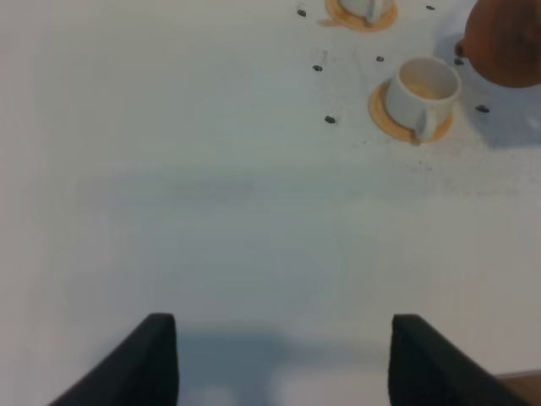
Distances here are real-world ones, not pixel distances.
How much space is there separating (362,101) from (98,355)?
0.989 ft

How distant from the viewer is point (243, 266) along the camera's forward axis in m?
0.366

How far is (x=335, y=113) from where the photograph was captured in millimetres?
453

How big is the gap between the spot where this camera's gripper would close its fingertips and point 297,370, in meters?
0.218

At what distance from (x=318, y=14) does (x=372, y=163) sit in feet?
0.624

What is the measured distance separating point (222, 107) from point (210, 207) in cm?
10.3

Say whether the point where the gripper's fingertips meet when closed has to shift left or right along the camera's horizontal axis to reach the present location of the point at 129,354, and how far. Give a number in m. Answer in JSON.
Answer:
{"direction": "left", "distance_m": 0.031}

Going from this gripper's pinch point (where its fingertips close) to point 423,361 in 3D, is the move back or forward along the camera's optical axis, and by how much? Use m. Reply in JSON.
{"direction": "back", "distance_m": 0.024}

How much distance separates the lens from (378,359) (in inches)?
13.27

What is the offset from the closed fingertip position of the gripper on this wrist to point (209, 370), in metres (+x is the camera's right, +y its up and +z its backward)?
(-0.045, -0.073, -0.200)

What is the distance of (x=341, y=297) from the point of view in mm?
359

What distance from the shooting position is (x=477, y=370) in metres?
0.095

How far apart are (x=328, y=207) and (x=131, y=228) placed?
149 millimetres

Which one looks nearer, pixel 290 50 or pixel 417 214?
pixel 417 214

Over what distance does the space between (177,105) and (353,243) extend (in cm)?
19.3

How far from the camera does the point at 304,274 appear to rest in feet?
1.201

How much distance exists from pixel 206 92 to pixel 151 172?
0.097 meters

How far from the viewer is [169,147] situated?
1.370 feet

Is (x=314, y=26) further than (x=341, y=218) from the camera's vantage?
Yes

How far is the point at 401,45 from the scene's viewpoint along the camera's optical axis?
509 millimetres

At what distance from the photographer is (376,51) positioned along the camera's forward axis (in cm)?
50.1

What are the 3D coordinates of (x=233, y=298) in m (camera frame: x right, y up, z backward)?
(-0.028, -0.063, -0.352)

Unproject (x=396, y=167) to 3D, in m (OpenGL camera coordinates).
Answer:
(0.100, 0.032, -0.426)

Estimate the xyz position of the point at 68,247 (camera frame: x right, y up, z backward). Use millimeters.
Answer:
(-145, -29, -362)

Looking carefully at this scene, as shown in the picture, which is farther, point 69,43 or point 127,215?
point 69,43

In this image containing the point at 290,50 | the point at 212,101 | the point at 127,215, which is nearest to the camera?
the point at 127,215

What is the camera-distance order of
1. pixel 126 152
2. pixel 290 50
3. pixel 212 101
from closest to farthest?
1. pixel 126 152
2. pixel 212 101
3. pixel 290 50
